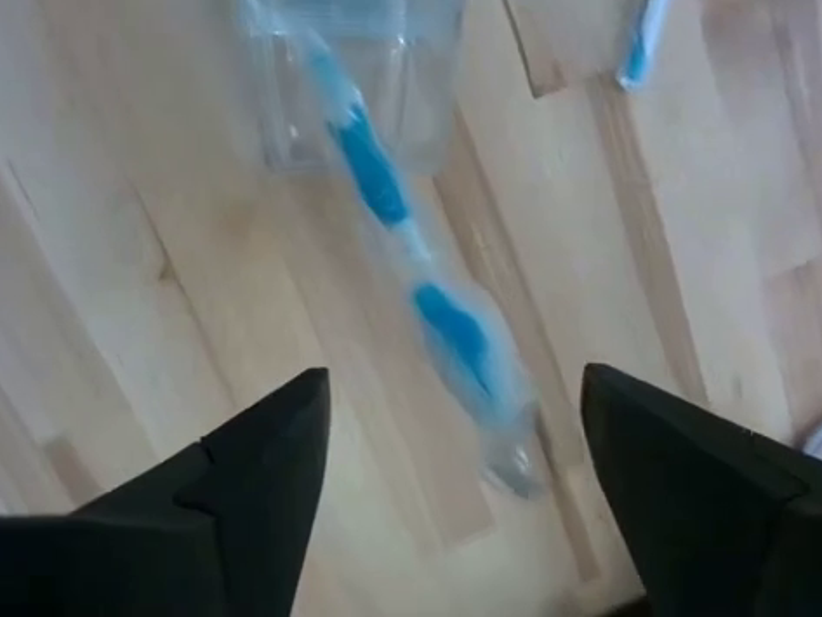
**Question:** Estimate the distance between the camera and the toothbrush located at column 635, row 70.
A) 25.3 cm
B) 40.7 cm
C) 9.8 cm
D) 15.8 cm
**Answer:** A

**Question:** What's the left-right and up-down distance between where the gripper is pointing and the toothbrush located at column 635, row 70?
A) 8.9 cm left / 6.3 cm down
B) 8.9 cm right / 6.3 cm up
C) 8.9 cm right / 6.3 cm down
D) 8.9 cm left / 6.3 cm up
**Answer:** B

